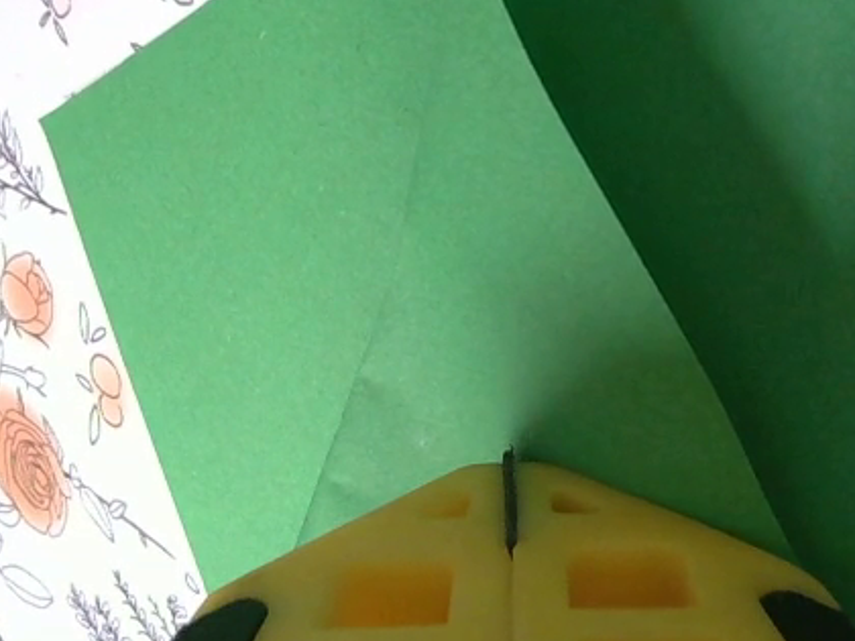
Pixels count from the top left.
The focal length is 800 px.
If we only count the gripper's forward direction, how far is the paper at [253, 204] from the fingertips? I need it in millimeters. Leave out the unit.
30
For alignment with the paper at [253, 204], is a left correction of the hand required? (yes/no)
yes
